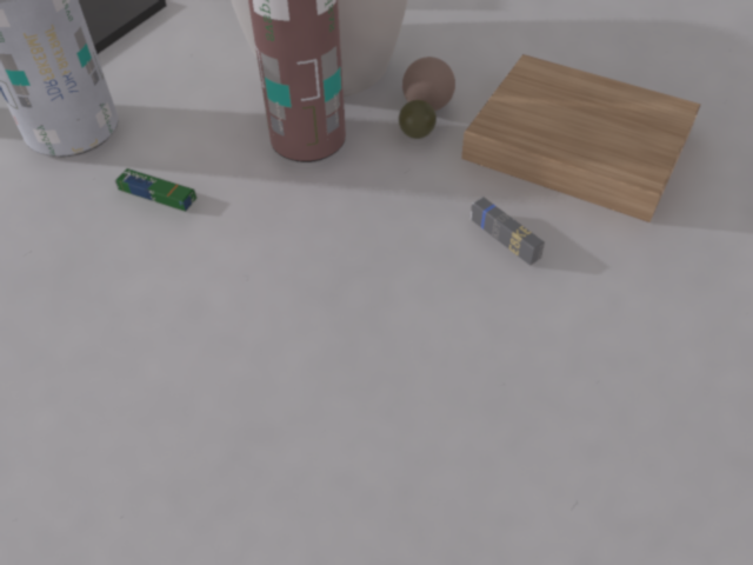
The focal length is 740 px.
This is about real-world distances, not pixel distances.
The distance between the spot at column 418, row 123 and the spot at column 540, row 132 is 8 cm.
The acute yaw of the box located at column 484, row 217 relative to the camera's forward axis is 38 deg.
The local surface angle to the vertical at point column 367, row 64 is 15 deg.
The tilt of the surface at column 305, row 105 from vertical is 0 deg.
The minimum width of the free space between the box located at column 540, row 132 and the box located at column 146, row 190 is 18 cm.
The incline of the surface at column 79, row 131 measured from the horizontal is 90 deg.
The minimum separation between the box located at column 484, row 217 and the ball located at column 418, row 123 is 8 cm.
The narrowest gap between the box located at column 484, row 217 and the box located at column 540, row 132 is 4 cm.
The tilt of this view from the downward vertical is 40 deg.
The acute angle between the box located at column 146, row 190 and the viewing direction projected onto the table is 65 deg.
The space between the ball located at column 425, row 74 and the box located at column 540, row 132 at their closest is 3 cm.
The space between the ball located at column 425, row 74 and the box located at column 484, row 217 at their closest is 10 cm.
